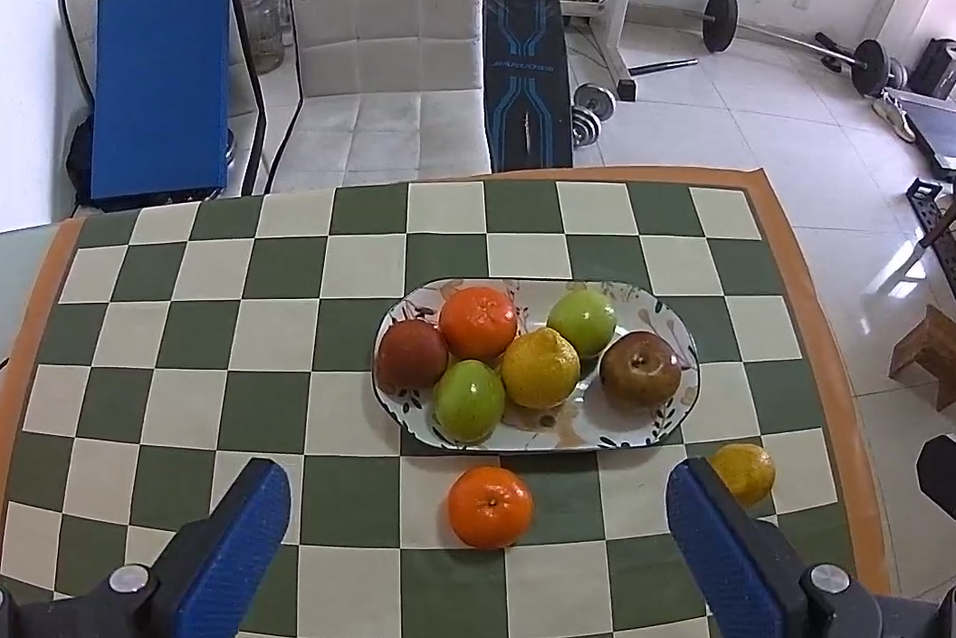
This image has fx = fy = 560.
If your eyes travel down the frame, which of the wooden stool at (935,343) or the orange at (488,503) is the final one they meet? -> the orange
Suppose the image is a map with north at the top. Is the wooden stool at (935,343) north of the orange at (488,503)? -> yes
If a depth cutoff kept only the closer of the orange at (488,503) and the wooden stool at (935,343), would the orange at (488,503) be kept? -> yes
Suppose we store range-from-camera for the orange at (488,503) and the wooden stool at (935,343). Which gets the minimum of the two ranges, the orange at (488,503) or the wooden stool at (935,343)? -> the orange
